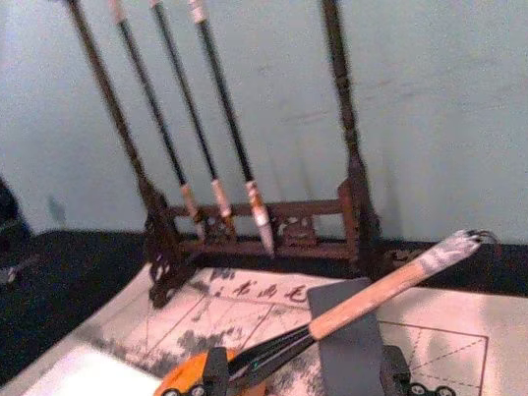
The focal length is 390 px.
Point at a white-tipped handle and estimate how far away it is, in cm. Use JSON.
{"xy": [458, 246], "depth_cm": 21.4}
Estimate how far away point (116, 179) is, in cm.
68.3
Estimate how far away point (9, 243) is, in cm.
90.8
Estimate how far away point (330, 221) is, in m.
0.502
